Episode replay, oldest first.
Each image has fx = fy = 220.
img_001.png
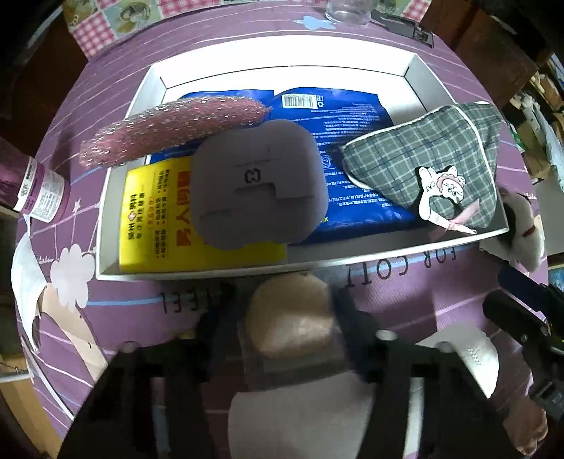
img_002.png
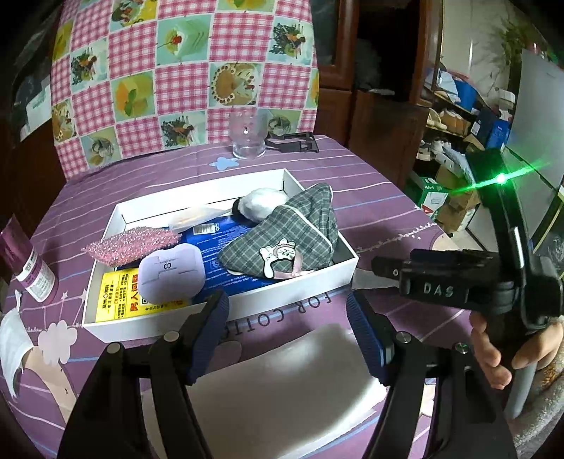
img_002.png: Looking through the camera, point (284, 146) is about 18 inches away.
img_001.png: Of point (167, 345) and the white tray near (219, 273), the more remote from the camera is the white tray near (219, 273).
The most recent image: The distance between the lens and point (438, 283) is 4 inches.
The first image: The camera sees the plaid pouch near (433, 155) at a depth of 4 inches.
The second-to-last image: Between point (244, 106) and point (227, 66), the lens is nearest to point (244, 106).
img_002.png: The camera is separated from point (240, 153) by 17 inches.
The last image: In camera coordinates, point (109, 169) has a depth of 16 inches.
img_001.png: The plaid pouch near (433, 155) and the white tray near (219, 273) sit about 5 inches from each other.
